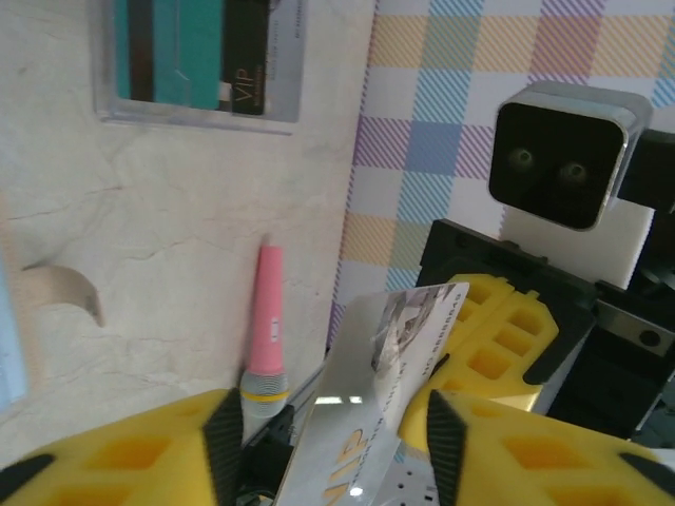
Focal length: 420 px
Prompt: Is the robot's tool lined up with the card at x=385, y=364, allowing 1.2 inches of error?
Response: yes

